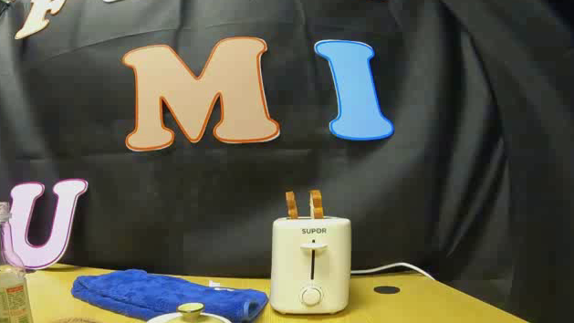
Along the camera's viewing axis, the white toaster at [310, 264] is 42.0 centimetres out.
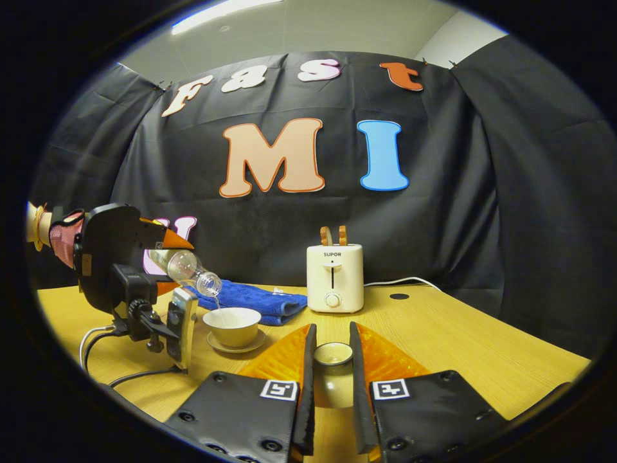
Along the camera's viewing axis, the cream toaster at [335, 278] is 42.6 centimetres out.
